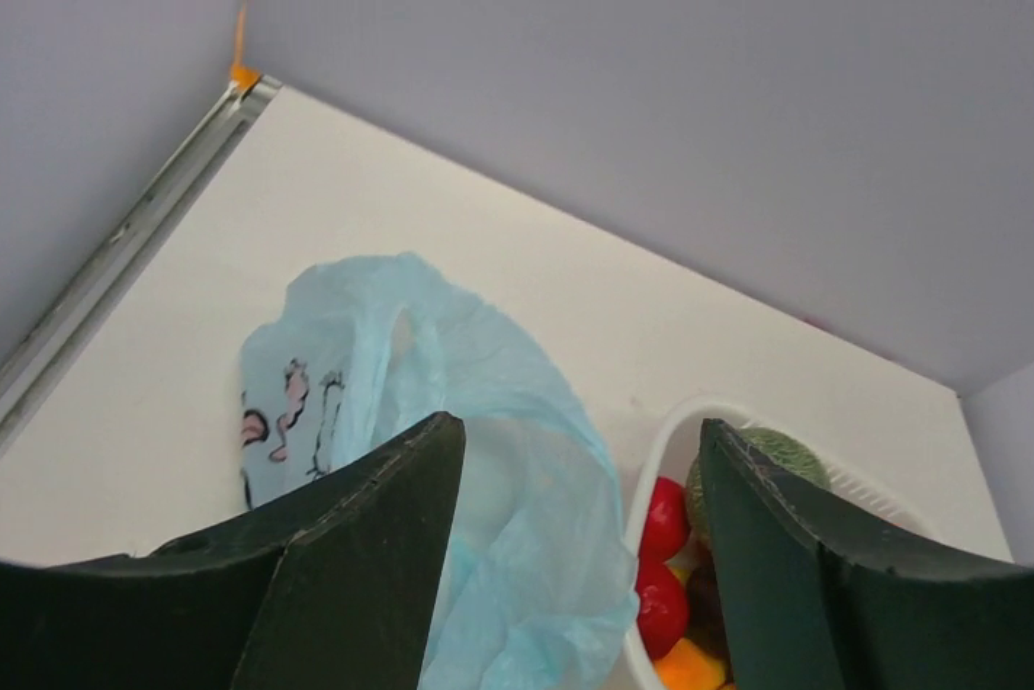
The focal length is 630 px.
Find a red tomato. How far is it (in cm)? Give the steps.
Pixel: (664, 599)
Endpoints: (662, 564), (662, 655)
Size in pixels = 655 - 564 = 91 px
True size ≈ 6.7 cm
Distance from the camera = focal length · true size / size in pixels = 630 · 6.7 / 91 = 46.4 cm
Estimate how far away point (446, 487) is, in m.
0.137
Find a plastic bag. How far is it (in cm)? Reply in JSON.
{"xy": [387, 349], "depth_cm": 38.6}
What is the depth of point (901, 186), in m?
0.780
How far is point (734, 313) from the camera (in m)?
0.891
